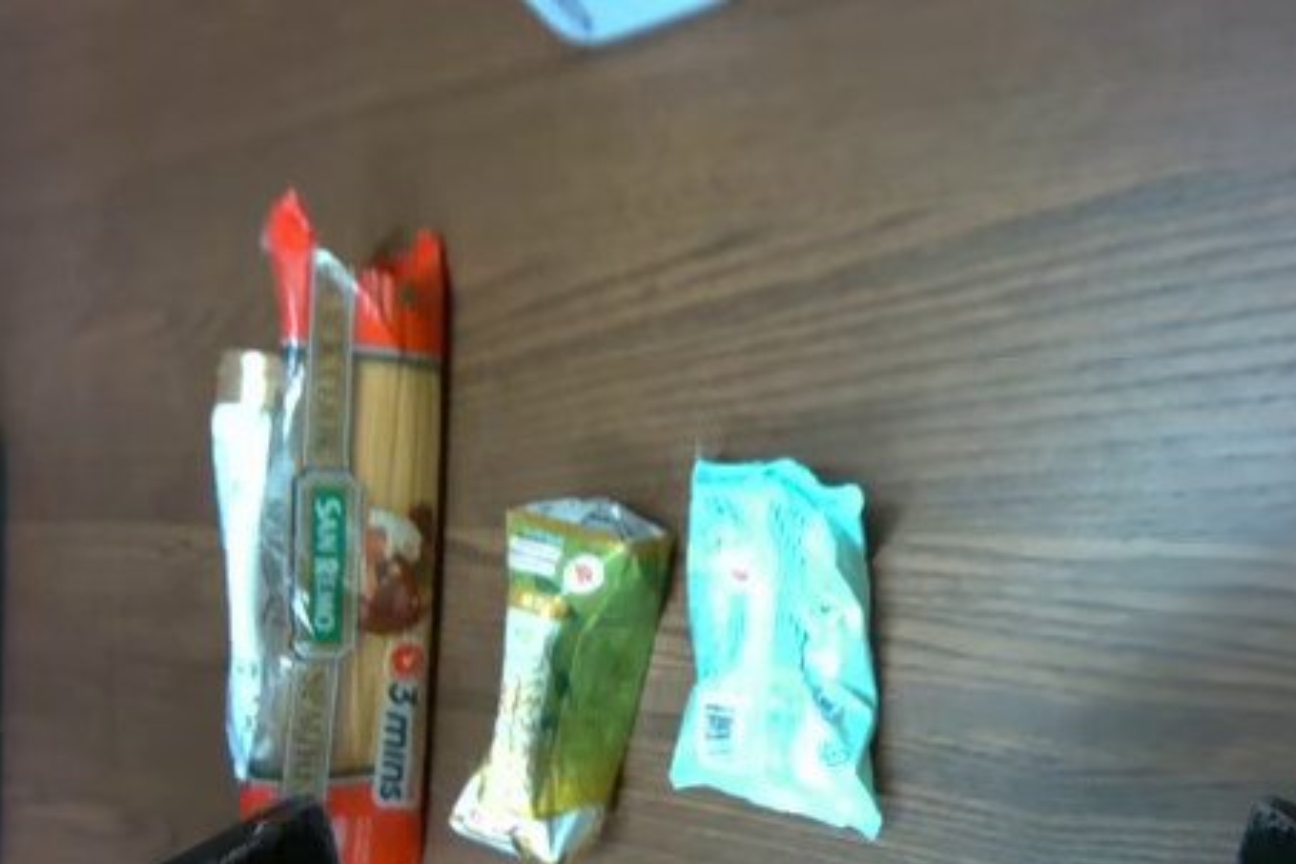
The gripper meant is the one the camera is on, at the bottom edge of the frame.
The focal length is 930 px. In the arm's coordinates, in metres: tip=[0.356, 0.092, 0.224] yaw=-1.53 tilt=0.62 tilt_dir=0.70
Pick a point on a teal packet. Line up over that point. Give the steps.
Teal packet: at (785, 645)
Going straight down, the gripper lands at: (1065, 646)
Offset right in the image ≈ -0.091 m
Offset up in the image ≈ -0.001 m
Image right, in the arm's axes = (cos(yaw), sin(yaw)) = (cos(-1.53), sin(-1.53)) = (0.041, -0.999)
Image up, in the arm's axes = (-sin(yaw), cos(yaw)) = (0.999, 0.041)
Move = offset right × image right + offset up × image up = -0.091 × (0.041, -0.999) + (-0.001) × (0.999, 0.041) = (-0.005, 0.091) m
New position = tip + move = (0.356, 0.092) + (-0.005, 0.091) = (0.351, 0.183) m
Length of the move = √((-0.005)² + 0.091²) = 0.091 m
Lined up before moving (within 0.02 m)? 0.091 ≥ 0.02, so no
